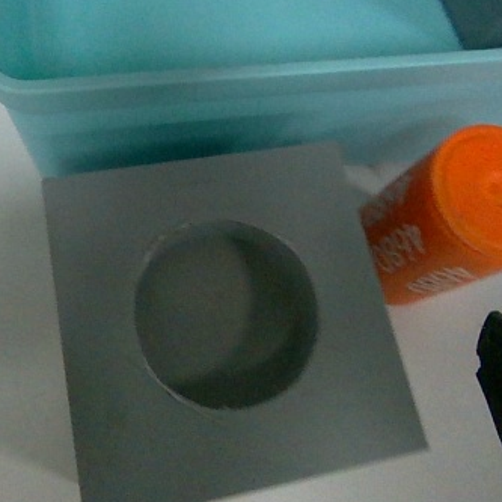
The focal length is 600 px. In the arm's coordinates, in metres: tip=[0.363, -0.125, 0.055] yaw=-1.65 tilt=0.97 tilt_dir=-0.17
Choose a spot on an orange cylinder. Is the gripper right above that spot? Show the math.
Orange cylinder: pixel (480, 205)
Spot straight below the gripper: (166, 374)
Error right in the picture: about 0.093 m
Error up in the picture: about 0.050 m
Picture right, in the arm's axes = (cos(yaw), sin(yaw)) = (cos(-1.65), sin(-1.65)) = (-0.079, -0.997)
Picture up, in the arm's axes = (-sin(yaw), cos(yaw)) = (0.997, -0.079)
Move = error right * picture right + error up * picture up = 0.093 * (-0.079, -0.997) + 0.050 * (0.997, -0.079) = (0.043, -0.097) m
Target = tip + move = (0.363, -0.125) + (0.043, -0.097) = (0.406, -0.222) m
Length of the move = sqrt(0.043^2 + (-0.097)^2) = 0.106 m
Lined up (within 0.02 m)? 0.106 >= 0.02, so no
